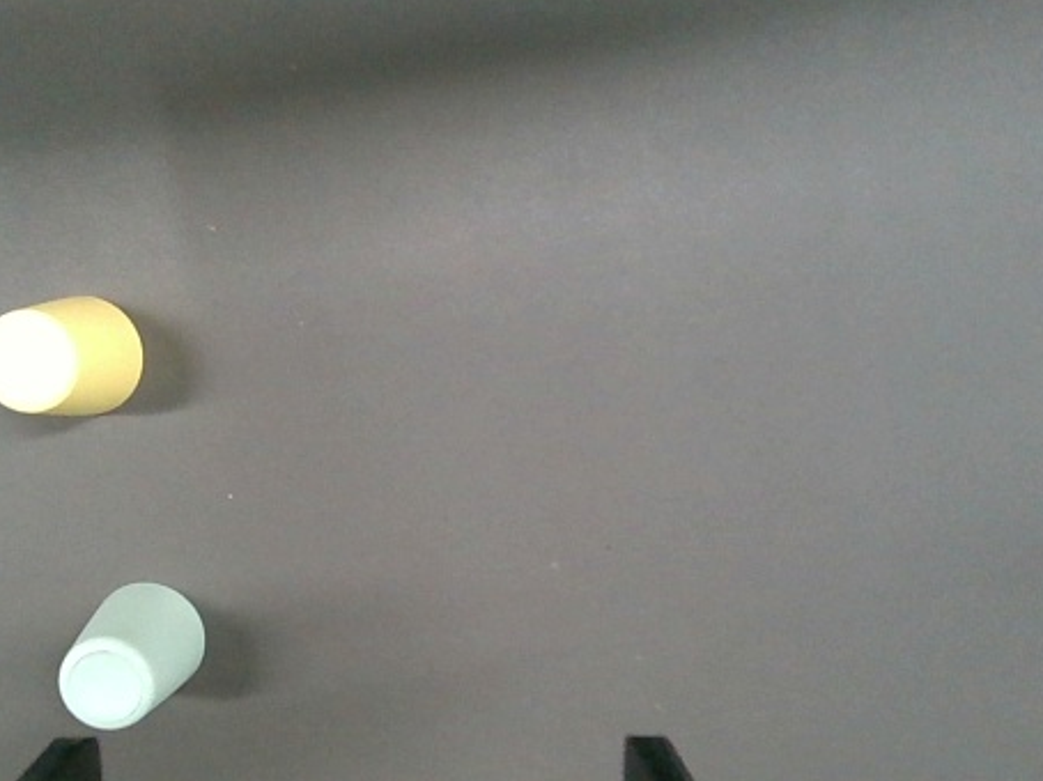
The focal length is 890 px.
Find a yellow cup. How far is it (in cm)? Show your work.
Pixel: (63, 354)
Opposite edges: (59, 299), (59, 414)
Size in pixels = 414 - 299 = 115 px
Actual size: about 6.8 cm
Distance = focal length * actual size / size in pixels = 890 * 6.8 / 115 = 52.6 cm
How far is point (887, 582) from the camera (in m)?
0.588
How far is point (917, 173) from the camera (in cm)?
55.0
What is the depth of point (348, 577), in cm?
59.0
